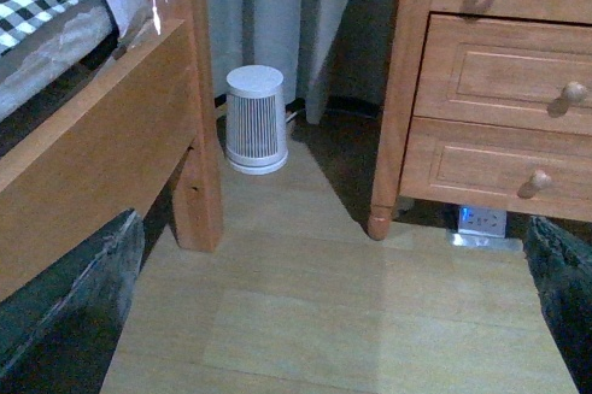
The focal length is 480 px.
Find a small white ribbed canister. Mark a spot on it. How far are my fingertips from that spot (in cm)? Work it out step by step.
Where the fingertips would meet: at (331, 230), depth ≈ 10.2 cm
Small white ribbed canister: at (257, 147), depth ≈ 95.2 cm
Forward = object depth - fingertip depth = 95.2 - 10.2 = 85.0 cm
Right of the fingertips ≈ -7.2 cm
Down from the fingertips ≈ 1.5 cm
Total distance = √(forward² + right² + down²) = √(85.0² + (-7.2)² + 1.5²) = 85.3 cm
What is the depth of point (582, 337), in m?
0.083
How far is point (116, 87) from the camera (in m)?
0.399
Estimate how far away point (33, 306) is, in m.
0.071
